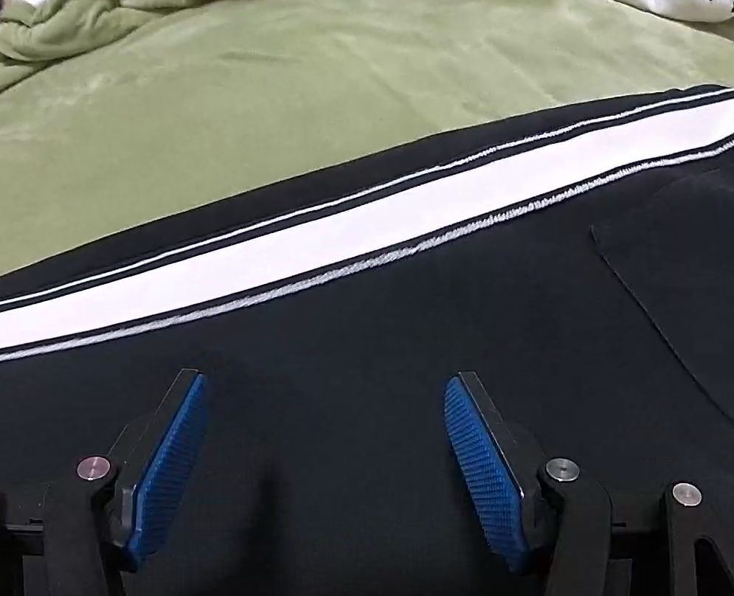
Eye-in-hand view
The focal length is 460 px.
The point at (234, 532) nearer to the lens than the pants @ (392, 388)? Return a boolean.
true
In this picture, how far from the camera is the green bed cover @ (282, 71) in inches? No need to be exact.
15 inches
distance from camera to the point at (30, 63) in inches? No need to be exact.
22 inches
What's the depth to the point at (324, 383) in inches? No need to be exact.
7 inches
